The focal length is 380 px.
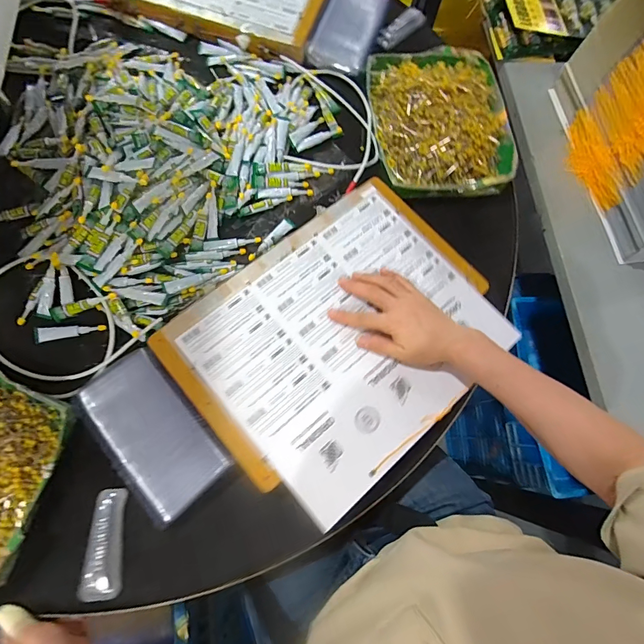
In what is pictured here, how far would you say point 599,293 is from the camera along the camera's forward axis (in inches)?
23.08

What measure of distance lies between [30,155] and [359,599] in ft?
2.374

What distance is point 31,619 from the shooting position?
0.399 m

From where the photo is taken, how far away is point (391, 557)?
1.200 feet

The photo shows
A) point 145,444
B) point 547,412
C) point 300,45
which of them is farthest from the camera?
point 300,45

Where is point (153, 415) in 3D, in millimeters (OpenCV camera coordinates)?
(-201, 111, 447)

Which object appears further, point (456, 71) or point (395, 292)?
point (456, 71)

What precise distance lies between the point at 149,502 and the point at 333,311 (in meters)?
0.308

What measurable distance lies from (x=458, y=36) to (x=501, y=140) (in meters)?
0.893

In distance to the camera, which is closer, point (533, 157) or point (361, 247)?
point (361, 247)

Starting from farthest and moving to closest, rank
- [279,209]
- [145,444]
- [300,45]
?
[300,45] → [279,209] → [145,444]

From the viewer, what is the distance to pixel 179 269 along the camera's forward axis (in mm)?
519

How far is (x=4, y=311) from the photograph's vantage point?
498 mm

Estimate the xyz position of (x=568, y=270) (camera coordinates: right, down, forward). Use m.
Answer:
(0.398, -0.082, 0.606)

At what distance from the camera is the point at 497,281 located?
55.1cm

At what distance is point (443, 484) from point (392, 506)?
0.313ft

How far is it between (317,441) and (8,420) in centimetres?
35.6

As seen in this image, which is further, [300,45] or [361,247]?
[300,45]

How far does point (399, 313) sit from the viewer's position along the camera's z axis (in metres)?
0.463

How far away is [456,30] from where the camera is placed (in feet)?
3.969

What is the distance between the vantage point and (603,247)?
63.3cm

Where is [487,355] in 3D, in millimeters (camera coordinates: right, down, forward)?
(188, 38, 427)

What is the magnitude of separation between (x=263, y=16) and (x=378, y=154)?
332 millimetres
